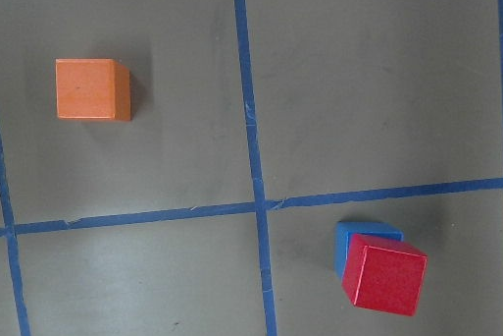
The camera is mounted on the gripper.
Counting pixel columns from the left edge, does the orange block @ <93, 85> sit in a higher-numbered column than the blue block @ <346, 230>?
1: yes 2: no
2
To correct an aim that landed on the orange block @ <93, 85> when the blue block @ <346, 230> was the target, which way in the image should it move, left or right?
1: left 2: right
2
